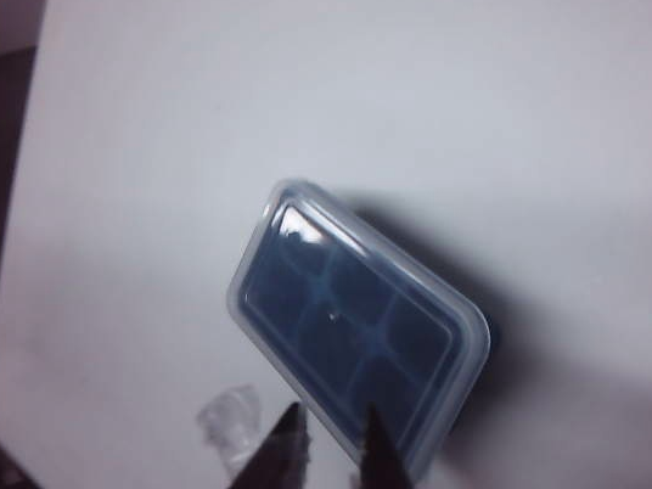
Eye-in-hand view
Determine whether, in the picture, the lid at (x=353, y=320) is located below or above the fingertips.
Above
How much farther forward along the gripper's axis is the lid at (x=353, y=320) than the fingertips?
About 8.6 centimeters
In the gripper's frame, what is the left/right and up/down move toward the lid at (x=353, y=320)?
Left by 0.4 centimeters, down by 6.3 centimeters
